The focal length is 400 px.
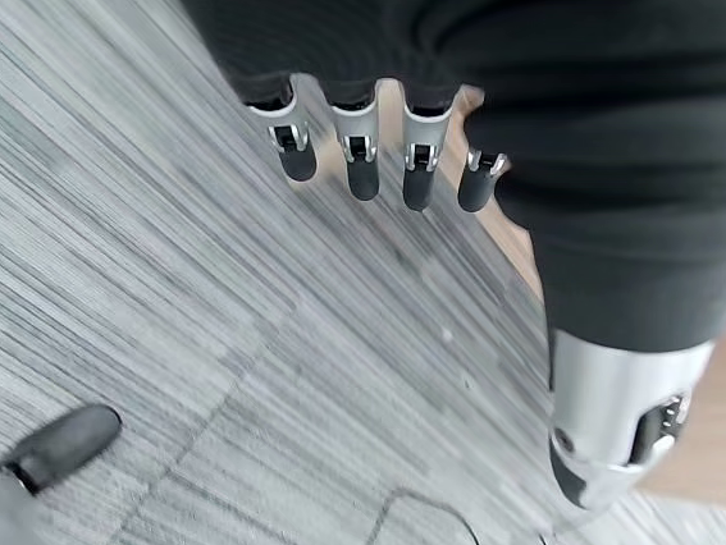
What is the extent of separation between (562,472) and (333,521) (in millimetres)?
651

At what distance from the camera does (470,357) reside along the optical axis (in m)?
0.87

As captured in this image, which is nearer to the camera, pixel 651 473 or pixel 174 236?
pixel 174 236

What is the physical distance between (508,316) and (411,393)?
1.250ft

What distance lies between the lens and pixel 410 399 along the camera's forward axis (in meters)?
0.74

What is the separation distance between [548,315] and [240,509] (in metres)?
0.61

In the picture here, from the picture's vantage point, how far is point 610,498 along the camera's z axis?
0.223ft

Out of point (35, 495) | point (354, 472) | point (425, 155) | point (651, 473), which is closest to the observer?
point (425, 155)

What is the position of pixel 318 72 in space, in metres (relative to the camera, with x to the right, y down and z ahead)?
(-0.008, -0.035, 0.074)

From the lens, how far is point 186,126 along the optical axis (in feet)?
2.00

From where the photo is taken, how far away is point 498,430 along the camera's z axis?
86.9 cm

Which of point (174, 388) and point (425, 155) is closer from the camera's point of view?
point (425, 155)

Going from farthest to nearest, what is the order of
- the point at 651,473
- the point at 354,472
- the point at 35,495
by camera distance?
1. the point at 651,473
2. the point at 354,472
3. the point at 35,495

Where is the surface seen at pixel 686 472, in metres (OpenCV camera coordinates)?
(0.672, 0.414, 0.751)

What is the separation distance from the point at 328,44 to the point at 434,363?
0.78 m

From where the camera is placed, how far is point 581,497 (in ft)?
0.23

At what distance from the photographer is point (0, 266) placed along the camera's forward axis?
464 millimetres

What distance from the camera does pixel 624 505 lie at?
3.667ft

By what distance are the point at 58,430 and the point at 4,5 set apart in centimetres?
50.1

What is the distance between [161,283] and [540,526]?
0.97 metres

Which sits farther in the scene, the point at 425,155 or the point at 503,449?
the point at 503,449

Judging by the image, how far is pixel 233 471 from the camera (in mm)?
547

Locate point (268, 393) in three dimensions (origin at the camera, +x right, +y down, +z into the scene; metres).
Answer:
(-0.141, 0.181, 0.597)
